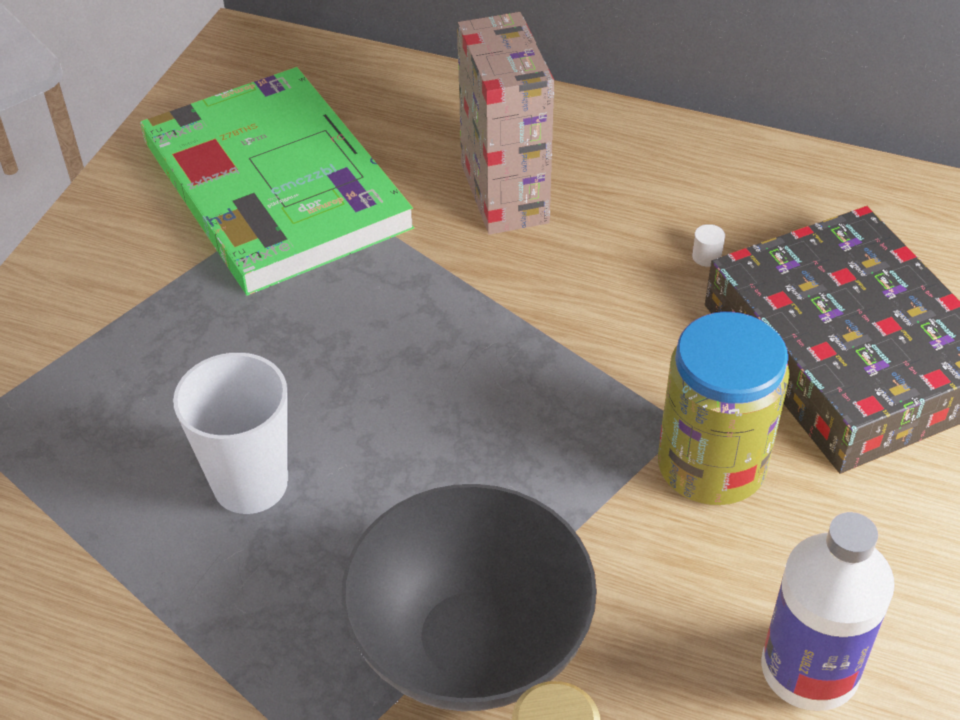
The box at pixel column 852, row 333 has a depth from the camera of 1147 millimeters.
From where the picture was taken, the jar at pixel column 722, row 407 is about 1014 millimeters away.
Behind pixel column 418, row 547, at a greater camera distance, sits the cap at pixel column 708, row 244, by 214 millimeters.
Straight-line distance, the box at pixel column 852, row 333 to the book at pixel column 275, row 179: 548 millimeters.
